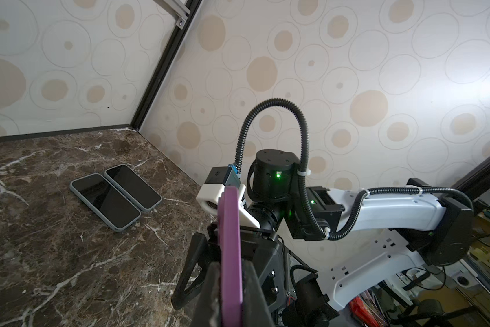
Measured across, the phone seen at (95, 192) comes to 7.2 centimeters.
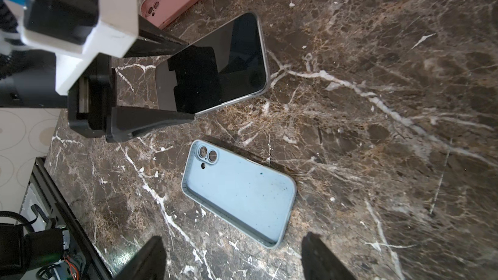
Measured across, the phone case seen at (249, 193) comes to 7.6 centimeters.
